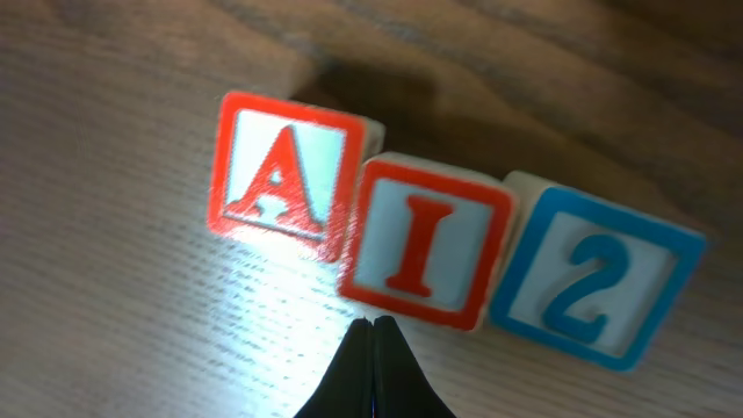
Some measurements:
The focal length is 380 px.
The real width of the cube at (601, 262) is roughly 3.0cm.
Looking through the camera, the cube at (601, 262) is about 6.8cm away.
